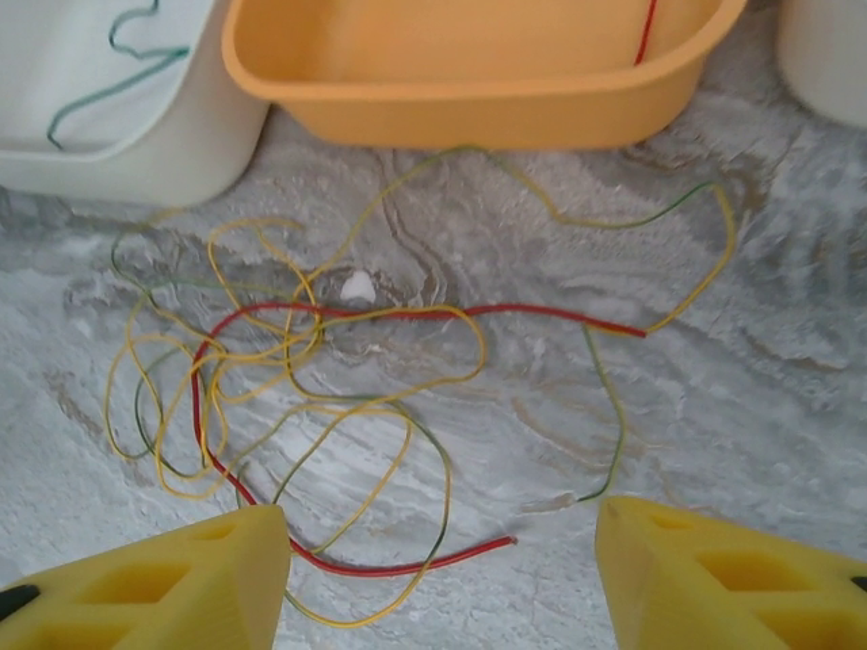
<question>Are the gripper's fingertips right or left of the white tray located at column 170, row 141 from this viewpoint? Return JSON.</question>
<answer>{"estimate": "right"}</answer>
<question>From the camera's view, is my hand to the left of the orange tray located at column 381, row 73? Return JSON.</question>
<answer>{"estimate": false}</answer>
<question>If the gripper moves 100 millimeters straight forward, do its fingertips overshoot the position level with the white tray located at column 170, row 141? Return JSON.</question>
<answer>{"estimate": false}</answer>
